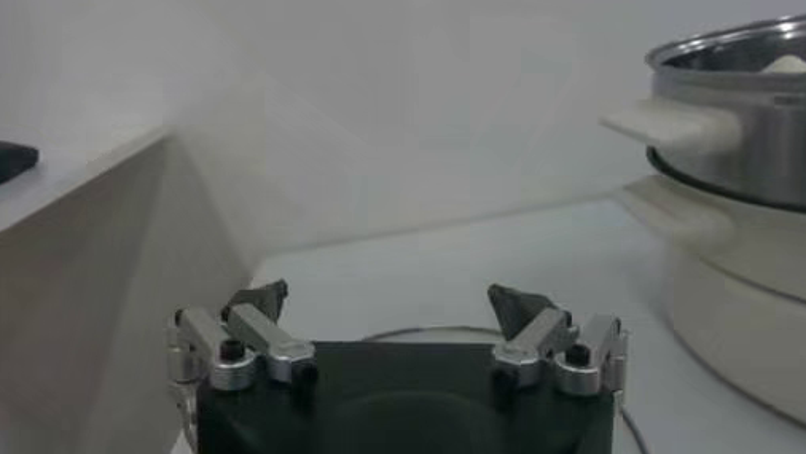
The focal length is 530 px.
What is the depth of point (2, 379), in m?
0.790
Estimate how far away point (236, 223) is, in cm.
70.2
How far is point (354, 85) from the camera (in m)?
0.635
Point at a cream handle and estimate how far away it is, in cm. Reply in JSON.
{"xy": [674, 126], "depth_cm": 30.2}
